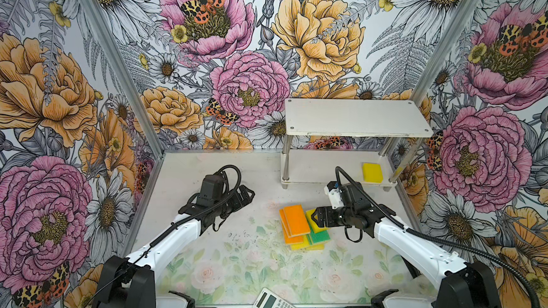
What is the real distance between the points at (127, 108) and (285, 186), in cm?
75.7
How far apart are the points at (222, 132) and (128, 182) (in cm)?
47.5
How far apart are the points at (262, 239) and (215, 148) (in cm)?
58.1
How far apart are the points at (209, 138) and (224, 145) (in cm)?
8.7
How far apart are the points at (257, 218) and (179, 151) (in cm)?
61.0
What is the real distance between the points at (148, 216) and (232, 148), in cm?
52.5
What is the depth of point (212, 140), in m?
1.242
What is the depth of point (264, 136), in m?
1.226
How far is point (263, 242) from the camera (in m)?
0.923
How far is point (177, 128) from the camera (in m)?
1.185
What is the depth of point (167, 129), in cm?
118.9
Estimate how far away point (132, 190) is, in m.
1.036
